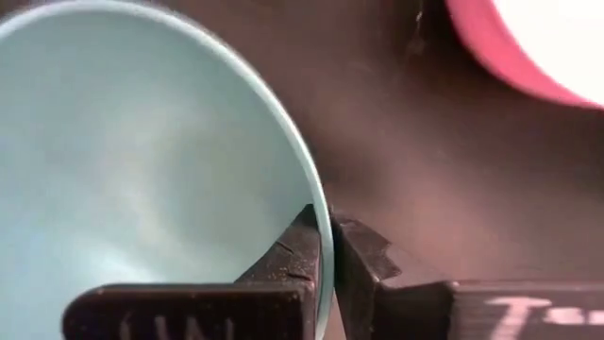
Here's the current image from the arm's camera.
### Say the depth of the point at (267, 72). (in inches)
Approximately 7.1 inches

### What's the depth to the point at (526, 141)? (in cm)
Approximately 18.3 centimetres

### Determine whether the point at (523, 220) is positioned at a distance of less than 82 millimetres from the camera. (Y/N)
N

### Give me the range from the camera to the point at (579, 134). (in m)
Approximately 0.182 metres

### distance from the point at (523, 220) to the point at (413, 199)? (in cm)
Approximately 6.9 centimetres

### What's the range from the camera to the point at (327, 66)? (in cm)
Approximately 18.0 centimetres

